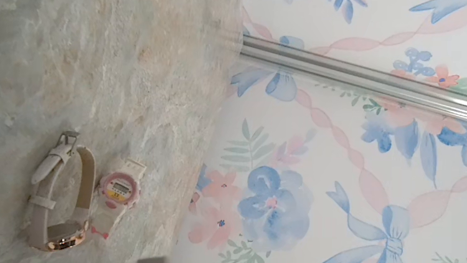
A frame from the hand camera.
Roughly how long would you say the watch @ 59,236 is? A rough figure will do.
7 centimetres

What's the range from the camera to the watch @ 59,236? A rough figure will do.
26 centimetres

